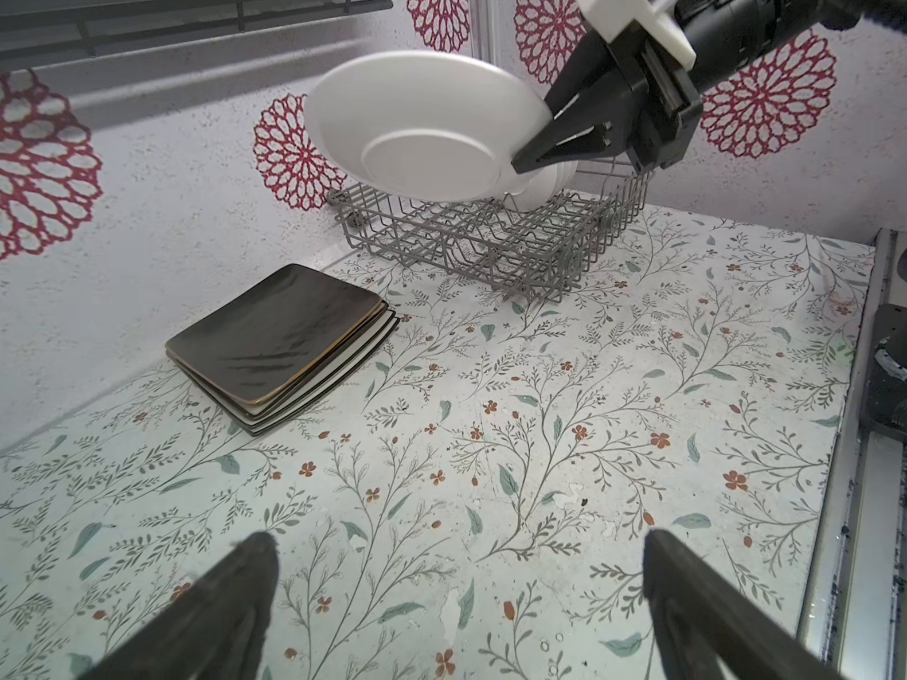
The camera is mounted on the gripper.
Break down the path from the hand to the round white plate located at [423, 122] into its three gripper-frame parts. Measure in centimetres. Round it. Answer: 2 centimetres left; 9 centimetres up; 20 centimetres forward.
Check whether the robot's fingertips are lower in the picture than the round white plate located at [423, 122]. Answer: Yes.
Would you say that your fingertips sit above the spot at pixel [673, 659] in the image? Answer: Yes.
